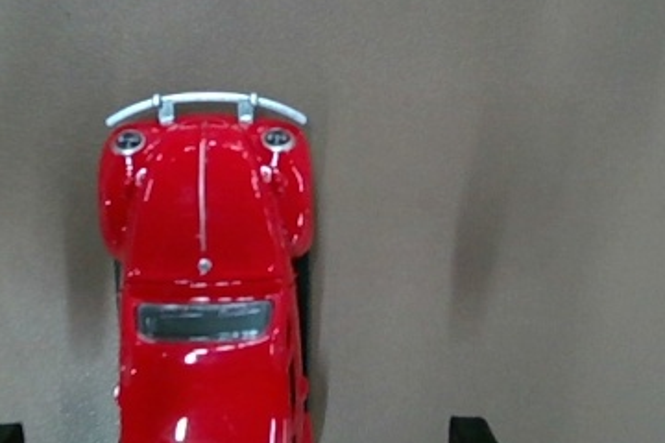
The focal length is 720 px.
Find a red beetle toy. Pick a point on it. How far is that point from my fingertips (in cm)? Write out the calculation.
Where the fingertips would meet: pixel (241, 435), depth ≈ 16.4 cm
Red beetle toy: pixel (204, 189), depth ≈ 14.3 cm
Ahead = object depth - fingertip depth = 14.3 - 16.4 = -2.1 cm
Right of the fingertips ≈ -0.6 cm
Down from the fingertips ≈ -5.7 cm
Total distance = √(ahead² + right² + down²) = √((-2.1)² + (-0.6)² + (-5.7)²) = 6.1 cm
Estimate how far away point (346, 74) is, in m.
0.163
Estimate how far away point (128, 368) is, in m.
0.145
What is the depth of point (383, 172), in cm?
16.7
